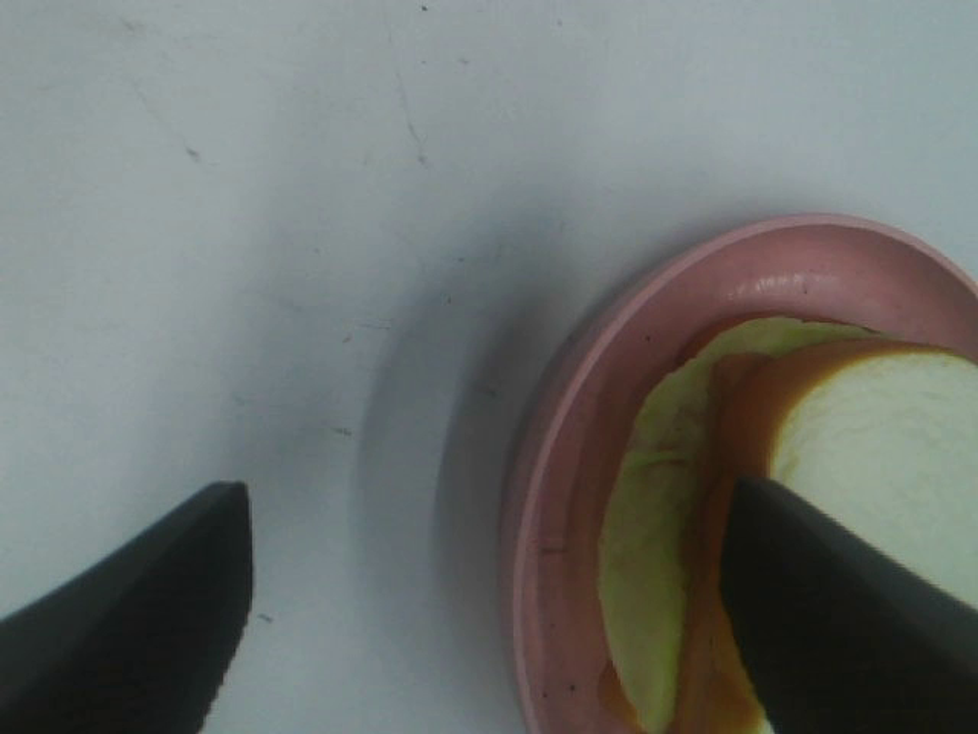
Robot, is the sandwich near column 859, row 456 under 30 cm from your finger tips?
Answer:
Yes
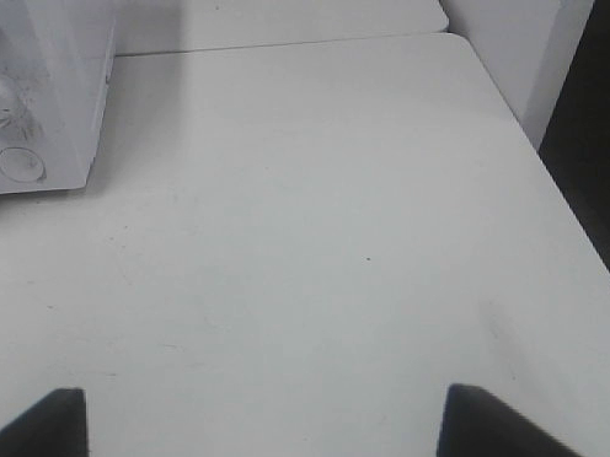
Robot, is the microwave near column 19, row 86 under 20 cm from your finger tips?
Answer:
No
